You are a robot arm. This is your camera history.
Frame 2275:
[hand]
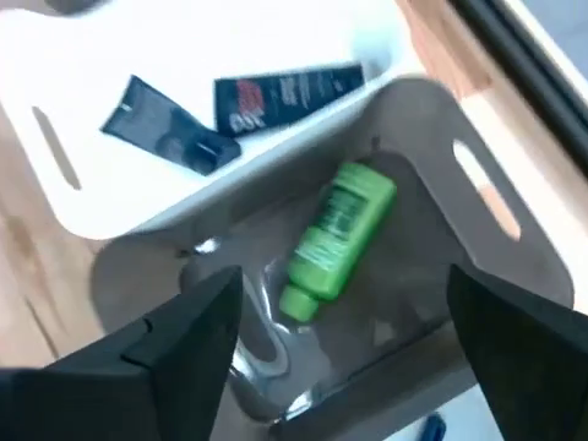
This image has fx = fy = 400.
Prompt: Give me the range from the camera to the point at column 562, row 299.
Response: 16.8 cm

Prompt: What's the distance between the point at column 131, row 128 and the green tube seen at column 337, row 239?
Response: 15.9 cm

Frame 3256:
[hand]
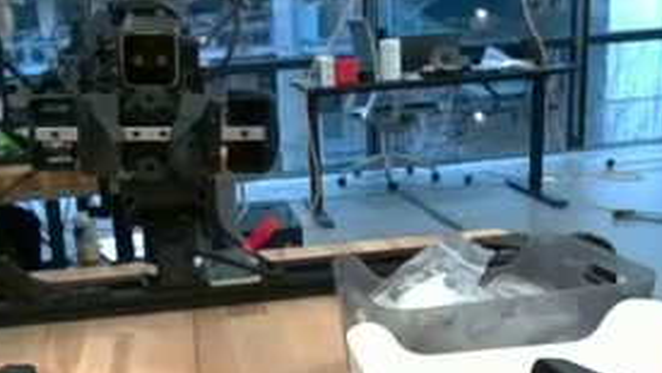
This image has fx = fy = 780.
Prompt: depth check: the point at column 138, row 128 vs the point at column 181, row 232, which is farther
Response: the point at column 181, row 232

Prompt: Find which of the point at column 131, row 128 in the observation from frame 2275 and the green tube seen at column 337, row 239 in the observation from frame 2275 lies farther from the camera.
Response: the point at column 131, row 128 in the observation from frame 2275

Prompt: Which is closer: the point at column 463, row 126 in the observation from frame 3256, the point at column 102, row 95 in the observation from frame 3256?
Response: the point at column 102, row 95 in the observation from frame 3256

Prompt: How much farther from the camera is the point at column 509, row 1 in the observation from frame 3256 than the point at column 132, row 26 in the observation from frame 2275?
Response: 467.4 cm

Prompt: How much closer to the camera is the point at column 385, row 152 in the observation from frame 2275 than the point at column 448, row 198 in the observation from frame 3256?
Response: 449.8 cm

